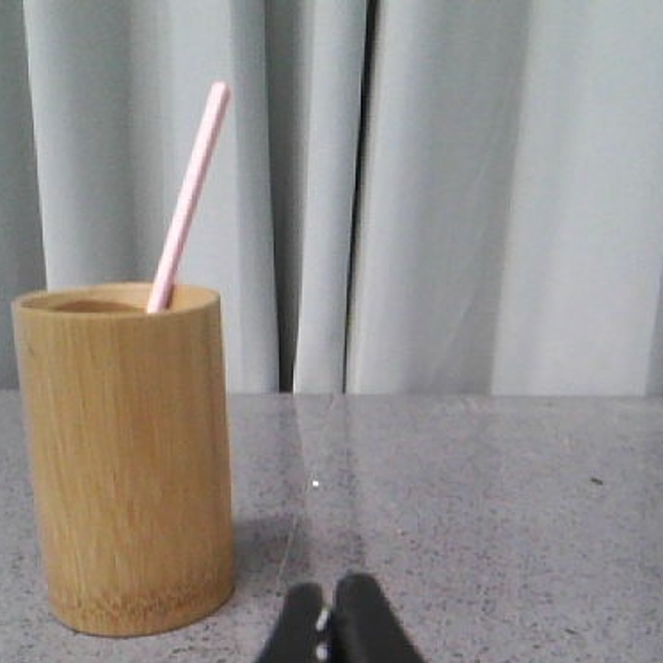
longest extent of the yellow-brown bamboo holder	15 cm.
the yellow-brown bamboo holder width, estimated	8 cm.
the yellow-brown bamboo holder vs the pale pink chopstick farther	The pale pink chopstick.
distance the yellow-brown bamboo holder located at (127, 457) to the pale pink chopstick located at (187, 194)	13 cm.
